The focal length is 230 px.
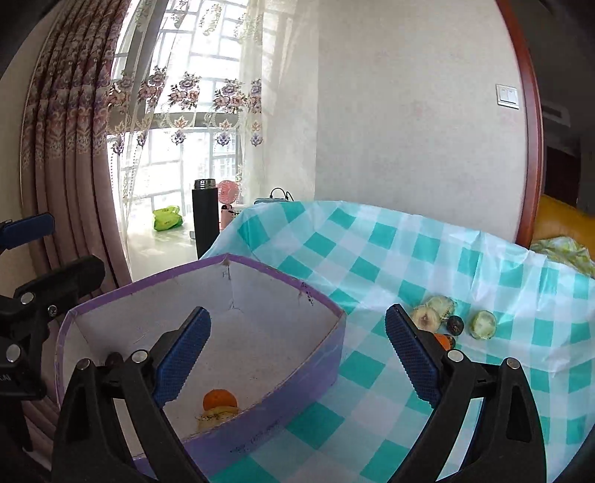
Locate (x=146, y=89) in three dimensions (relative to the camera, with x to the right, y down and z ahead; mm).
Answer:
(-591, -608, 579)

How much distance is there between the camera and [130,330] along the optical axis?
276 mm

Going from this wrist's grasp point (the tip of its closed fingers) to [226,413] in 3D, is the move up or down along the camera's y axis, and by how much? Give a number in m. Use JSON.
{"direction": "down", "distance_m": 0.126}

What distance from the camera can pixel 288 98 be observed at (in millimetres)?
870

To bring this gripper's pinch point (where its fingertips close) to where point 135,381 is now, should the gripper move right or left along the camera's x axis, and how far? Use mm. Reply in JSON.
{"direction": "left", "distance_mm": 55}

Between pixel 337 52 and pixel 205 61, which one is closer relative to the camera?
pixel 337 52

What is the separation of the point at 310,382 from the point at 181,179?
1242 mm

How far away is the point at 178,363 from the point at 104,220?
29.32 inches

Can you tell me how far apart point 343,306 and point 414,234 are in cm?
23.6

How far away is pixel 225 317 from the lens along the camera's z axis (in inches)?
15.53

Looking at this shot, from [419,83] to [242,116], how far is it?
83.8cm

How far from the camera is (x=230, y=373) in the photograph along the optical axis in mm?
279

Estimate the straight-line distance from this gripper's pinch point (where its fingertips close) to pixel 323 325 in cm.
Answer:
16.4

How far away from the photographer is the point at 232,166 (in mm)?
1289

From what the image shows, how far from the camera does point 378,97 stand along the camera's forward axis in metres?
0.800

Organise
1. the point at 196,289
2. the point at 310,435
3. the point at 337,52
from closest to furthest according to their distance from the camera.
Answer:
the point at 310,435, the point at 196,289, the point at 337,52

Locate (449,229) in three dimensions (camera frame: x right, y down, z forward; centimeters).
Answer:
(33.6, -3.8, 43.5)

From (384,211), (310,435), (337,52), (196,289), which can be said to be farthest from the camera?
(337,52)

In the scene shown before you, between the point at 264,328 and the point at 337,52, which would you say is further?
the point at 337,52

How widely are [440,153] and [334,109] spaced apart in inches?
18.40

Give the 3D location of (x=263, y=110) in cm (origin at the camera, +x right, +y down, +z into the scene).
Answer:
(-17.8, -67.5, 98.8)

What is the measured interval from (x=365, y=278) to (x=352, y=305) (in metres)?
0.062

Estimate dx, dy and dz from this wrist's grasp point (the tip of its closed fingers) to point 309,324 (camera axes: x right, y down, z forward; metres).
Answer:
(0.013, 0.070, 0.169)

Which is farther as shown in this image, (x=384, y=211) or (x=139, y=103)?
(x=139, y=103)

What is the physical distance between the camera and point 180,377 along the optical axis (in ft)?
0.245

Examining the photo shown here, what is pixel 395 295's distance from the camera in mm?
430

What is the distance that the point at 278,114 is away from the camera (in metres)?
0.945
